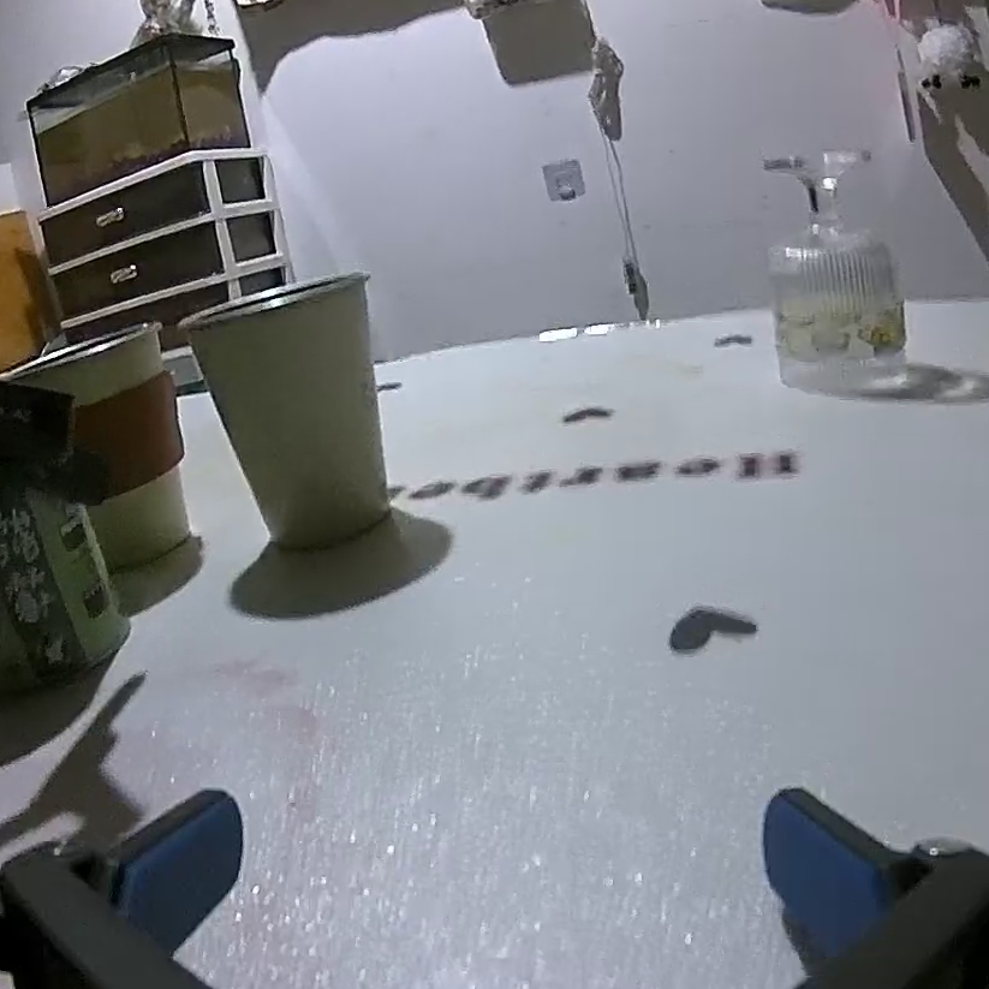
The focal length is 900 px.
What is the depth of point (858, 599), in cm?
24.1
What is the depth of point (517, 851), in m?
0.18
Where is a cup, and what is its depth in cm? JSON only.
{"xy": [281, 355], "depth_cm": 32.1}
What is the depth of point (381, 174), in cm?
123.7
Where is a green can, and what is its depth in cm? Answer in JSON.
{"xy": [13, 561], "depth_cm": 26.7}
